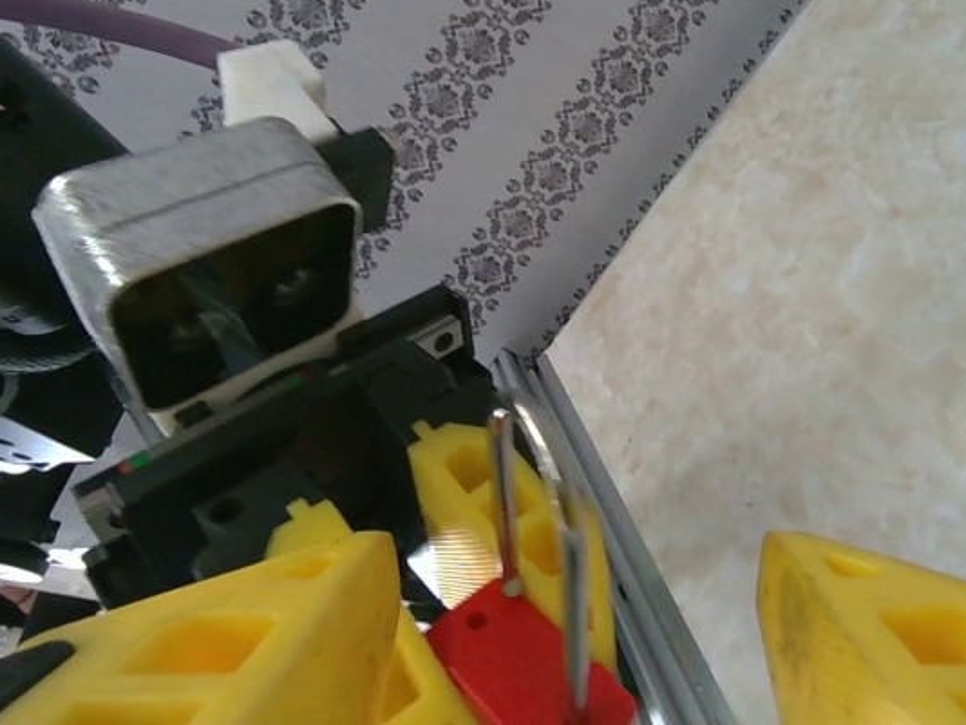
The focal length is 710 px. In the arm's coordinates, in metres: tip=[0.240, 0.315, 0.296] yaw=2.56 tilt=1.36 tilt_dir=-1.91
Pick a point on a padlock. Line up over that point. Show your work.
Padlock: pixel (520, 671)
Where the gripper would land: below the image
Offset right in the image ≈ -0.040 m
Offset up in the image ≈ 0.001 m
Image right, in the arm's axes = (cos(yaw), sin(yaw)) = (cos(2.56), sin(2.56)) = (-0.836, 0.549)
Image up, in the arm's axes = (-sin(yaw), cos(yaw)) = (-0.549, -0.836)
Move = offset right × image right + offset up × image up = -0.040 × (-0.836, 0.549) + 0.001 × (-0.549, -0.836) = (0.033, -0.023) m
Goal = tip + move = (0.240, 0.315) + (0.033, -0.023) = (0.273, 0.292) m
Distance to move = √(0.033² + (-0.023)²) = 0.040 m
Lined up to begin with (within 0.02 m)? 0.040 ≥ 0.02, so no
